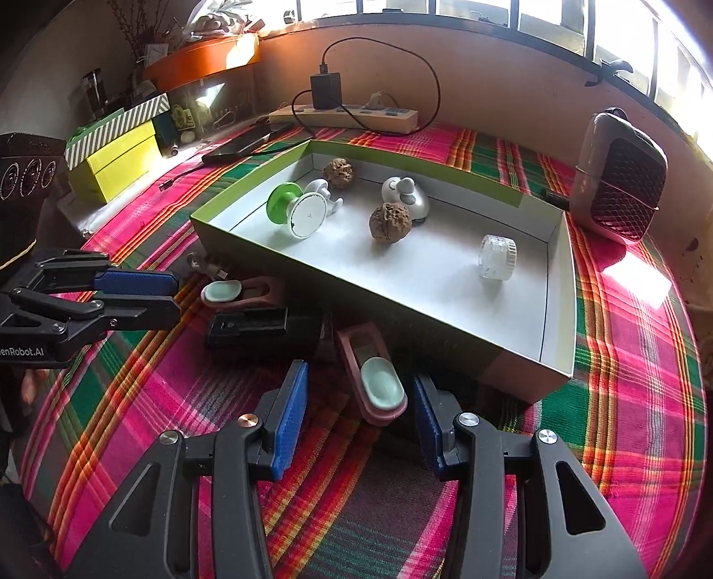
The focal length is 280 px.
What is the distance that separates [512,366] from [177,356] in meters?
0.176

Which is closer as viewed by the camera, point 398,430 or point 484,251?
point 398,430

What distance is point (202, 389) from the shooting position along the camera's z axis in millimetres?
124

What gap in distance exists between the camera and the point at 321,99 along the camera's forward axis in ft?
1.204

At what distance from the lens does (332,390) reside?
125mm

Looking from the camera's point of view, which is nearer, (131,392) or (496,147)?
(131,392)

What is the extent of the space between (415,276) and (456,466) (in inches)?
4.75

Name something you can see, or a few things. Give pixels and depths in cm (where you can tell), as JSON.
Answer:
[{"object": "small heater", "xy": [617, 178]}, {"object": "charger", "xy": [325, 91], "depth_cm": 35.3}, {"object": "white duck toy", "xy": [405, 195], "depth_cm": 19.0}, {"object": "shallow green-edged white box", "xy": [552, 285], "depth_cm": 15.0}, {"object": "black block", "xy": [263, 329], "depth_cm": 12.0}, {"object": "green-and-white spool", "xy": [294, 211], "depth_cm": 16.7}]

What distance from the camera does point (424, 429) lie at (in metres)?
0.085

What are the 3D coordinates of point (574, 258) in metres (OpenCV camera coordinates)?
(0.190, -0.035, 0.180)

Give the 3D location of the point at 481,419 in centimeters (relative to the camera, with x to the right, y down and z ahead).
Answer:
(4.1, 3.9, 7.5)

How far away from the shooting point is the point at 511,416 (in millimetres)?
109

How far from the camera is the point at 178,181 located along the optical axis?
29.2cm

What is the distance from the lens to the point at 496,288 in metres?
0.159

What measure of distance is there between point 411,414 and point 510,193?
0.175 meters

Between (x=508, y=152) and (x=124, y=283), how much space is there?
48.2cm

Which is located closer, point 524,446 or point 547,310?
point 524,446

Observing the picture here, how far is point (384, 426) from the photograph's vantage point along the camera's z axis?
0.372ft
